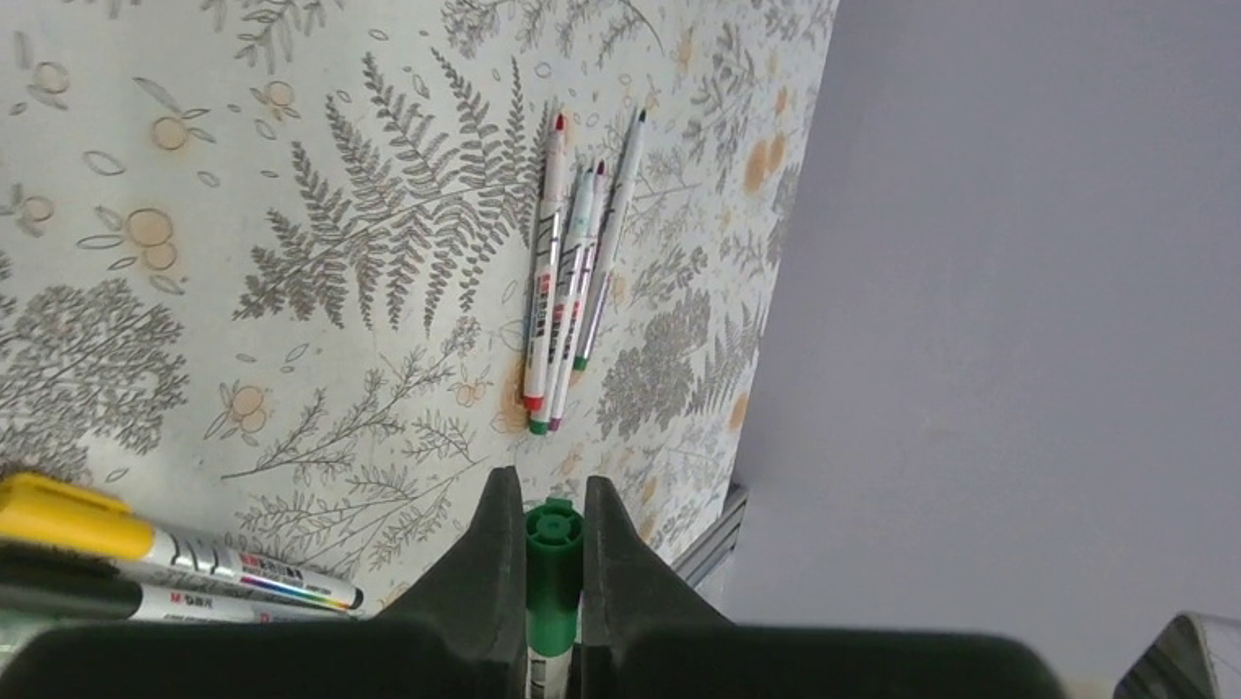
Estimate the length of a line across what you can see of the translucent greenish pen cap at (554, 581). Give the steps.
True size ≈ 2.6 cm
Opposite edges: (554, 499), (554, 655)
Size in pixels = 655 - 499 = 156 px
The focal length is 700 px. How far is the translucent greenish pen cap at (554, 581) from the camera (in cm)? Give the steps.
Depth = focal length · true size / size in pixels = 700 · 2.6 / 156 = 11.7 cm
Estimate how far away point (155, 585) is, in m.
0.204
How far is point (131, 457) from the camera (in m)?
0.191
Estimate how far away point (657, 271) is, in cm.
42.9
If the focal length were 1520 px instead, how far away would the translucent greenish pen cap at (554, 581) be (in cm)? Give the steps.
Depth = focal length · true size / size in pixels = 1520 · 2.6 / 156 = 25.3 cm
